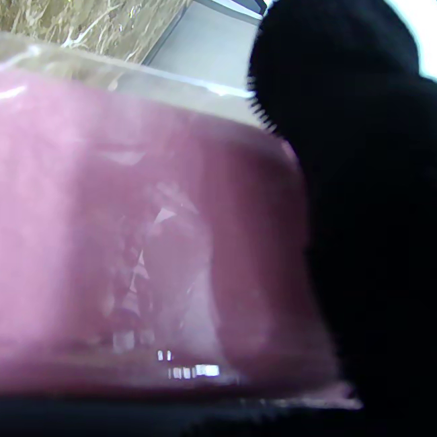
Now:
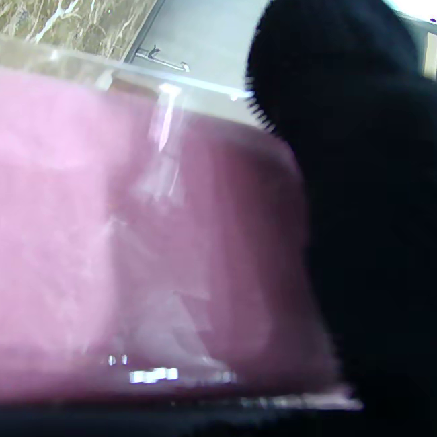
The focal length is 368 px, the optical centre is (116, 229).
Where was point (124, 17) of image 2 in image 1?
[129, 48]
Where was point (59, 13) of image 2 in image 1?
[68, 42]
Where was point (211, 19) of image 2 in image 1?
[211, 57]
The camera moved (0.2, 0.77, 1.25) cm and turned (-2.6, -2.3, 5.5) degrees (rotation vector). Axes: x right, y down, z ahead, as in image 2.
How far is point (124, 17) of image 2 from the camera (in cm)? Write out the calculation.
In image 1: (129, 48)
Lens distortion: small
With the camera's turn undone = (129, 48) rotated by (2.6, 2.3, -5.5) degrees = (126, 25)
Disparity in y = 25 - 17 = 8 px, too small to triangulate
Estimated depth ≈ 59.5 cm
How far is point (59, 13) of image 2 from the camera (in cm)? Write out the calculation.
In image 1: (68, 42)
Lens distortion: small
With the camera's turn undone = (68, 42) rotated by (2.6, 2.3, -5.5) degrees = (63, 27)
Disparity in y = 27 - 13 = 14 px
Pixels from centre = 27 - 229 = -202 px
Depth = (focal length · move down - pixels from centre · move ahead) / disparity = (368 · 0.77 - (-202) · 1.25) / 14 = (283.36 - (-252.5)) / 14 = 535.86 / 14 = 38.3 cm
